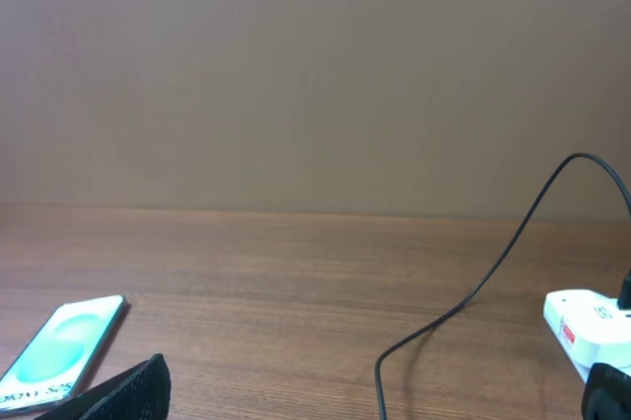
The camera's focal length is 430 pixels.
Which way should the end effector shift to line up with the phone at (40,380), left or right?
left

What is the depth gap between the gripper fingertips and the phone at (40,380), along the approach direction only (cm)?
19.1

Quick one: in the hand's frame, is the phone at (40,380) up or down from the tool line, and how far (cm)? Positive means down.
19.1

